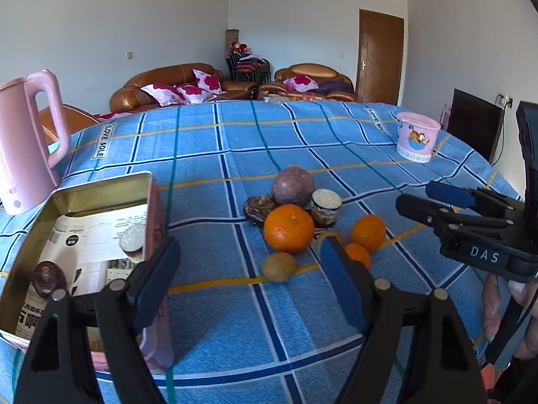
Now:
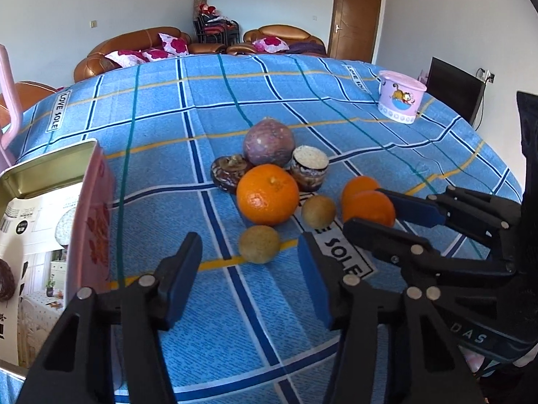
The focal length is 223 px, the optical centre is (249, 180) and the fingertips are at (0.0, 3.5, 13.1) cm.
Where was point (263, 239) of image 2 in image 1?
[282, 262]
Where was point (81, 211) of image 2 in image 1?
[148, 230]
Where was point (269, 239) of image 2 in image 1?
[287, 263]
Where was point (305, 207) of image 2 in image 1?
[319, 240]
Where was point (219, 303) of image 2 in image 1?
[244, 310]
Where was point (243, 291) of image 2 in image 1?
[264, 302]
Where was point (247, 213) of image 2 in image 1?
[271, 242]
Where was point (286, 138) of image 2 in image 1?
[307, 183]
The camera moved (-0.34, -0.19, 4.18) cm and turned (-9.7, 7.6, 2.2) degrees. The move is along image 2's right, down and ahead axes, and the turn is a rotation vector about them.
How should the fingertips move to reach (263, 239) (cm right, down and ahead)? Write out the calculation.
In image 1: (282, 262)
Lens distortion: too large to triangulate
Depth by eye: about 13.6 cm
Right of the camera = (x - centre x) * depth / focal length = (263 - 249) * 13.6 / 223 = 0.9 cm
Down from the camera = (y - centre y) * depth / focal length = (239 - 180) * 13.6 / 223 = 3.6 cm
Offset = (right, down, depth) - fingertips = (0.9, 3.6, 13.6) - (0.0, 3.5, 13.1) = (0.9, 0.1, 0.5) cm
Between the fingers? yes
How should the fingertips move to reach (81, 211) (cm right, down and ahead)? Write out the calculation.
In image 1: (148, 230)
Lens distortion: too large to triangulate
Depth by eye: about 11.1 cm
Right of the camera: about -10.7 cm
Down from the camera: about 1.9 cm
Offset = (right, down, depth) - fingertips = (-10.7, 1.9, 11.1) - (0.0, 3.5, 13.1) = (-10.7, -1.6, -2.0) cm
Between the fingers? no
